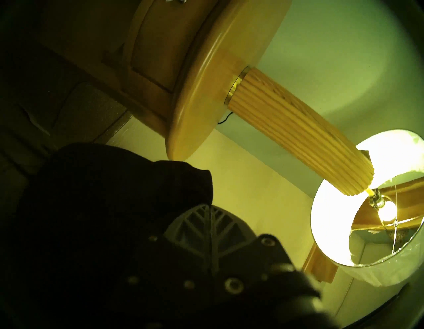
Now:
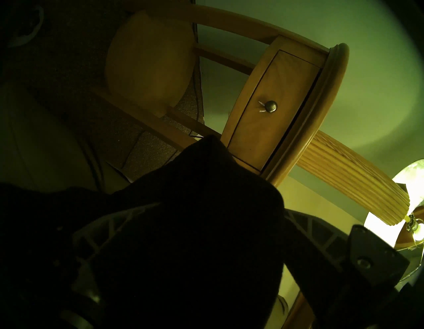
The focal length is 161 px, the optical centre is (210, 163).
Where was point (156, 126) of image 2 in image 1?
[67, 52]
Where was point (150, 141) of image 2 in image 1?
[87, 95]
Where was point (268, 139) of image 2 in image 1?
[178, 38]
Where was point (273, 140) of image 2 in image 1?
[184, 40]
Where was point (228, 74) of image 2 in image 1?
hidden
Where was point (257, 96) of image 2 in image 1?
out of view
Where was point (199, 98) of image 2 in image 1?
hidden
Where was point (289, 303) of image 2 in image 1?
hidden
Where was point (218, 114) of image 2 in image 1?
hidden
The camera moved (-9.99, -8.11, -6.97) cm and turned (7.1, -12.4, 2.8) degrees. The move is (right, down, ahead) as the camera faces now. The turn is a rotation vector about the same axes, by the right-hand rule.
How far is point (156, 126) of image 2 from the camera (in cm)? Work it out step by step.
In image 1: (67, 52)
Lens distortion: too large to triangulate
Depth ≈ 39.5 cm
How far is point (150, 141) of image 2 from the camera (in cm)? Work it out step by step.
In image 1: (87, 95)
Lens distortion: too large to triangulate
Depth ≈ 91.5 cm
